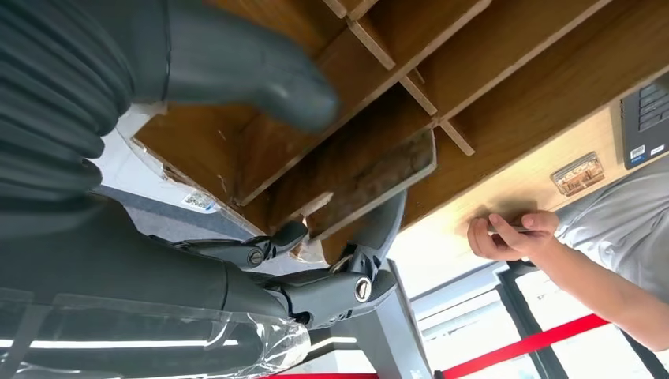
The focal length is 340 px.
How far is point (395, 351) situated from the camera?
1.225 meters

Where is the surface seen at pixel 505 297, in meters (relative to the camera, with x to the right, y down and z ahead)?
(1.789, 1.073, 3.511)

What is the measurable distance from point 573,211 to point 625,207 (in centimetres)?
10.8

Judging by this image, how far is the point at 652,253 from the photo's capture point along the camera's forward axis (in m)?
0.677

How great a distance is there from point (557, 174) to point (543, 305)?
361.4 centimetres

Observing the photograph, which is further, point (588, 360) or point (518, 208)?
point (588, 360)

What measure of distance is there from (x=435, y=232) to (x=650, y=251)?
0.513m

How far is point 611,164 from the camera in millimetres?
472

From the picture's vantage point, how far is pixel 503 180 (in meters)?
0.444

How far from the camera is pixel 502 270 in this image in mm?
3516

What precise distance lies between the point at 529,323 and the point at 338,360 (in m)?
1.941

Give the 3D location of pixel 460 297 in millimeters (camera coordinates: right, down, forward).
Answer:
(1351, 1098, 3602)

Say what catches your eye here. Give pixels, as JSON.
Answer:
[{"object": "flat brown room key card", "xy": [371, 170]}]

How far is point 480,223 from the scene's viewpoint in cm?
52.2

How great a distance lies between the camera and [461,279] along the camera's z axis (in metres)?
3.637

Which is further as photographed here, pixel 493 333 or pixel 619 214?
pixel 493 333

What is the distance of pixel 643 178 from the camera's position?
2.336ft

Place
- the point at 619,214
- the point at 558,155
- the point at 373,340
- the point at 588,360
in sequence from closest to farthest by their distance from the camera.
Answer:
the point at 558,155
the point at 619,214
the point at 373,340
the point at 588,360
